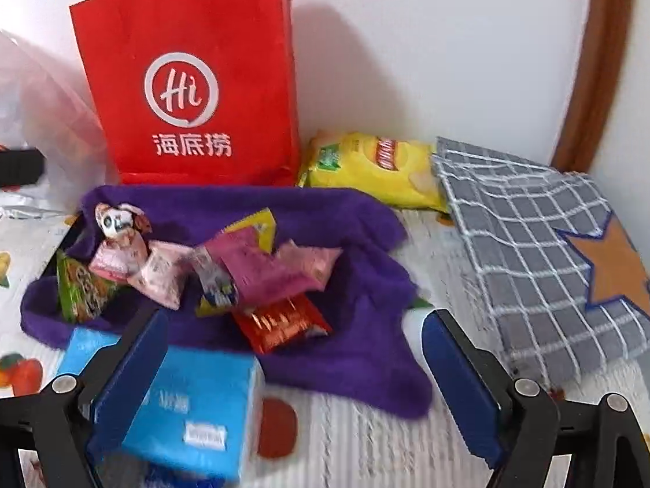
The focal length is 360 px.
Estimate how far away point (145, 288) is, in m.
0.32
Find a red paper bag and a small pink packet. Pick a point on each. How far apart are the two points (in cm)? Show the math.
Red paper bag: at (187, 61), depth ≈ 31.1 cm
Small pink packet: at (316, 261), depth ≈ 32.8 cm
Offset in the image plane ≈ 22.9 cm
Depth offset = 32.8 - 31.1 = 1.7 cm
Total distance = √(offset in the image plane² + depth offset²) = √(22.9² + 1.7²) = 23.0 cm
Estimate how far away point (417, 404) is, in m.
0.24
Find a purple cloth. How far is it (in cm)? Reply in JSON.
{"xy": [367, 361], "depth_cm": 23.8}
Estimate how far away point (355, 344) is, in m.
0.25
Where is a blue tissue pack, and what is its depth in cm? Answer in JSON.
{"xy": [196, 421], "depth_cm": 18.8}
